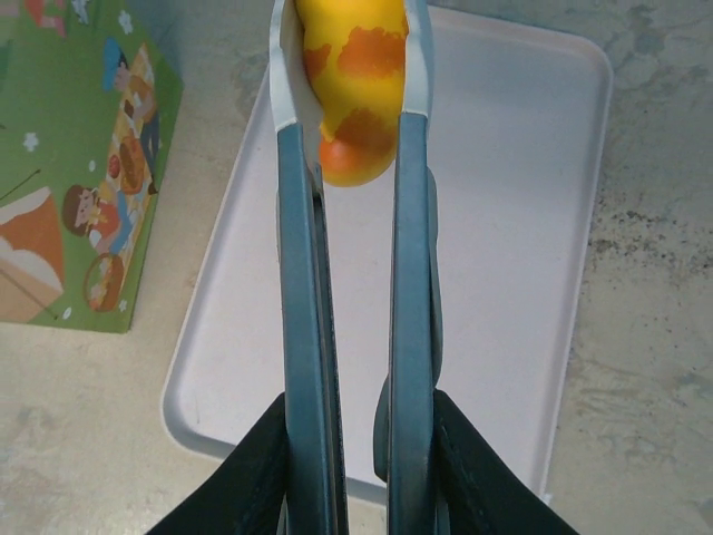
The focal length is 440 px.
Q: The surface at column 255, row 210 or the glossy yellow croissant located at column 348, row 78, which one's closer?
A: Looking at the glossy yellow croissant located at column 348, row 78 and the surface at column 255, row 210, what sits nearer the lens is the glossy yellow croissant located at column 348, row 78.
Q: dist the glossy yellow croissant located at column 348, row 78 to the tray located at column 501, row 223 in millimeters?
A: The distance of the glossy yellow croissant located at column 348, row 78 from the tray located at column 501, row 223 is about 226mm.
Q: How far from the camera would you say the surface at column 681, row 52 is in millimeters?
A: Along the camera's viewing axis, the surface at column 681, row 52 is 358mm out.
